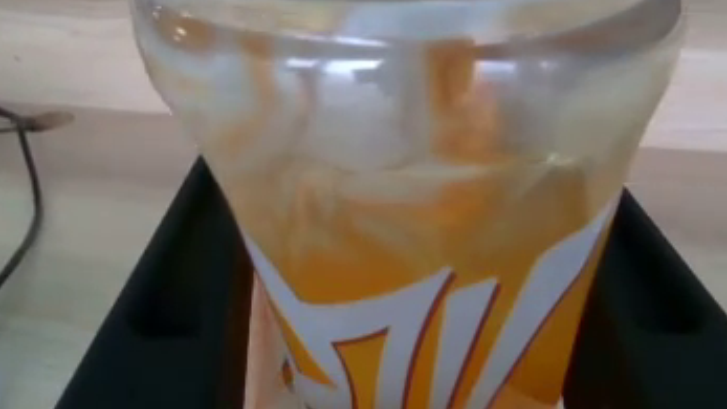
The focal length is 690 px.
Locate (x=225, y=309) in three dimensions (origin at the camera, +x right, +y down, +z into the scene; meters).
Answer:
(-0.017, 0.013, 0.087)

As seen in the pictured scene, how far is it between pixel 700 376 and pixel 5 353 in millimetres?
335

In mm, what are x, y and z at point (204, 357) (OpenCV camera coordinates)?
(-18, 17, 80)

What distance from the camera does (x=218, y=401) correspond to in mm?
77

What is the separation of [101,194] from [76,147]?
0.099m

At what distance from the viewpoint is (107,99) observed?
0.629 meters

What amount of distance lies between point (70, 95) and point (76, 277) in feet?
1.020

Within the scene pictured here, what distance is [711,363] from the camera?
0.258 ft

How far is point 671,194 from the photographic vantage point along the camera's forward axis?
17.98 inches

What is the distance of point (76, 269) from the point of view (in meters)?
0.398

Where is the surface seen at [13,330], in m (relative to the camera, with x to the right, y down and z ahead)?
(-0.178, 0.064, 0.348)

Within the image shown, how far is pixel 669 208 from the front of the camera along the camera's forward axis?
44.1 centimetres

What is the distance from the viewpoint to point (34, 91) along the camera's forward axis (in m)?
0.647

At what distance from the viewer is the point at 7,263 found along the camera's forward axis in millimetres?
397

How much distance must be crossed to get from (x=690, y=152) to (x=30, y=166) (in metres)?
0.494

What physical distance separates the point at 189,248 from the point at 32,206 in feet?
1.401

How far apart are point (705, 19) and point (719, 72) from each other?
0.040 meters

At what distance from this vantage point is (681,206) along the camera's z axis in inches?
17.43
